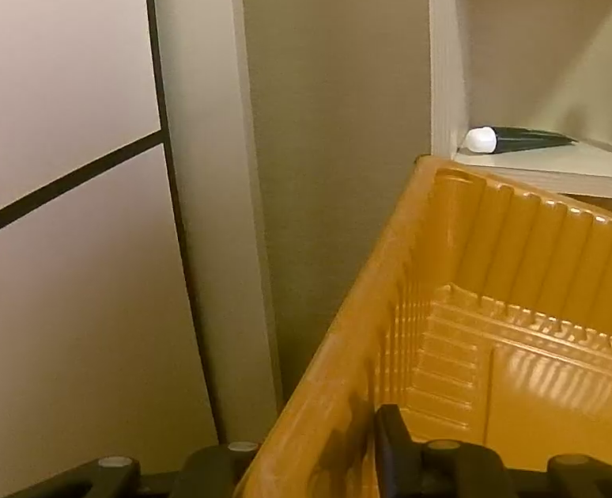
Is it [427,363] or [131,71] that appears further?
[131,71]

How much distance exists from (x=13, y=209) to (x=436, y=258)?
0.792ft

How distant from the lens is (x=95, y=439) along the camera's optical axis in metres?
0.39

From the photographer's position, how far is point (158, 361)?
0.46m

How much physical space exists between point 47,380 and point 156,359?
4.80 inches

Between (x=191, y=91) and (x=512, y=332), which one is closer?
(x=512, y=332)

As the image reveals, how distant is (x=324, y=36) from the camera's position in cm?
42.8

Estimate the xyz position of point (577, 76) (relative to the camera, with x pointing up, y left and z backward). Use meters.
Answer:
(0.122, -0.185, -0.364)

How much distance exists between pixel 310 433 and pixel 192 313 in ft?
1.37

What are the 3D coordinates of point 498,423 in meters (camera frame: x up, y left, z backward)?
(-0.071, -0.078, -0.223)

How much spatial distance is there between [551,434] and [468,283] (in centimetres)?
11.2

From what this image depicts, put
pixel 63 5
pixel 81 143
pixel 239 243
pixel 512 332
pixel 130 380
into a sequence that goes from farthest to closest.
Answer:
pixel 239 243 → pixel 130 380 → pixel 81 143 → pixel 63 5 → pixel 512 332

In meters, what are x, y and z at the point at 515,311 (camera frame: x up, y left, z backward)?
(-0.034, -0.116, -0.311)

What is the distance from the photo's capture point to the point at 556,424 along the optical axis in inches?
9.00

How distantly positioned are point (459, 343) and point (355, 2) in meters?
0.27

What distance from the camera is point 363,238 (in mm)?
488

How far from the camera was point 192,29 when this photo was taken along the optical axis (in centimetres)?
40.9

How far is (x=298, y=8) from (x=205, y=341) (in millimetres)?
295

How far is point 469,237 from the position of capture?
0.31 meters

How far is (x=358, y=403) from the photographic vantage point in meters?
0.14

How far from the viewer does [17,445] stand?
317 millimetres

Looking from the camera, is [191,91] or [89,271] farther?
[191,91]

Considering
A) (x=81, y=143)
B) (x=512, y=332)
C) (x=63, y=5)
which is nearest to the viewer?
(x=512, y=332)
